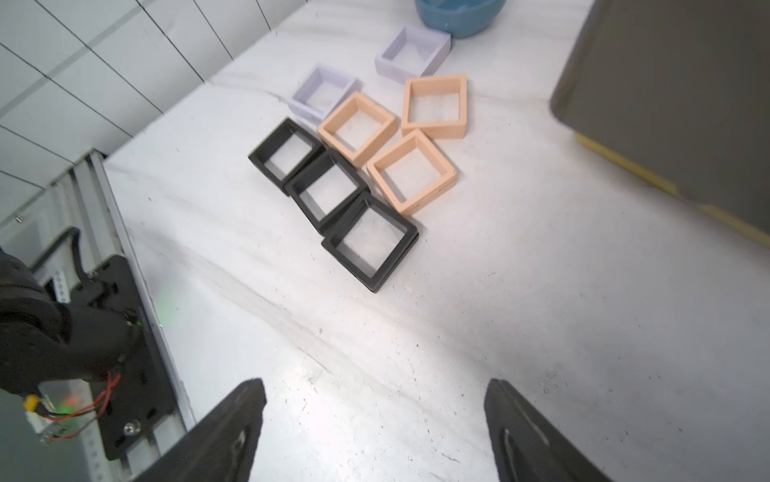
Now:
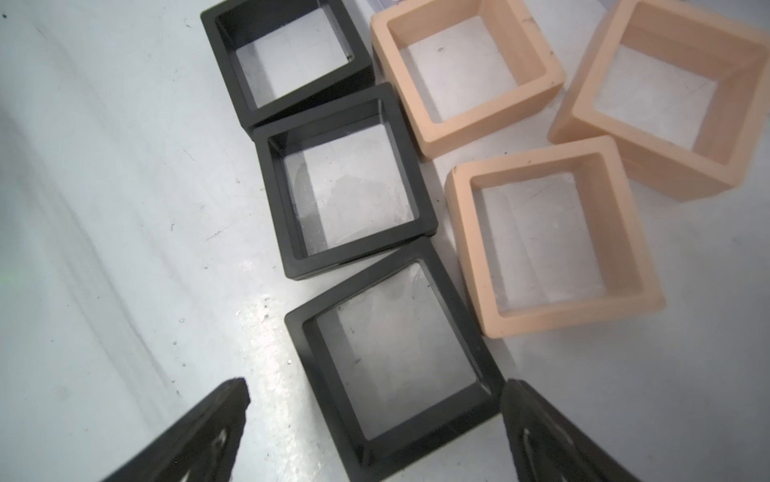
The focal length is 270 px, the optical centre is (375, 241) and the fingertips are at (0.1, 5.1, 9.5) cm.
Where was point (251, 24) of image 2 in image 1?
[267, 152]
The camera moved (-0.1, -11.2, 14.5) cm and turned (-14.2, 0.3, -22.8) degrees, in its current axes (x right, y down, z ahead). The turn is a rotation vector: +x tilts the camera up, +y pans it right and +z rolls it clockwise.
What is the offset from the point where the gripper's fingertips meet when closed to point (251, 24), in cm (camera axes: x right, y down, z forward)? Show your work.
Same point in image 1: (267, 152)
Lens distortion: small
Corrected for the turn = (267, 152) rotated by (14.2, -0.3, 22.8) degrees = (313, 28)
Disparity in x = 313 − 251 = 62 px
Pixels from centre = 313 − 375 = -62 px
Depth = (focal length × move right − pixels from centre × move ahead) / disparity = (270 × (-0.1) − (-62) × 14.5) / 62 = (-27 − (-899)) / 62 = 872 / 62 = 14.1 cm
Right of the camera ≈ -6.5 cm
Down from the camera ≈ -10.6 cm
Offset = (right, down, depth) − fingertips = (-6.5, -10.6, 14.1) − (0.1, 5.1, 9.5) = (-6.6, -15.7, 4.6) cm
Between the fingers? no
